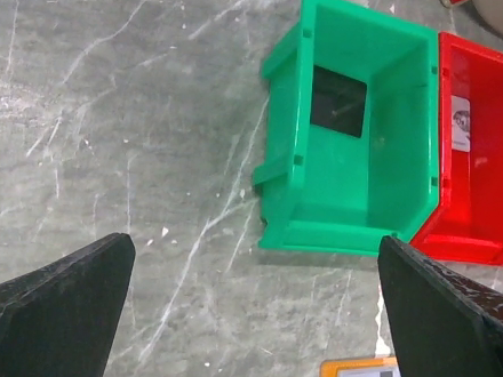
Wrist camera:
you're the gripper. is the green bin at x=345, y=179 less than 10cm from your fingertips? Answer yes or no.
No.
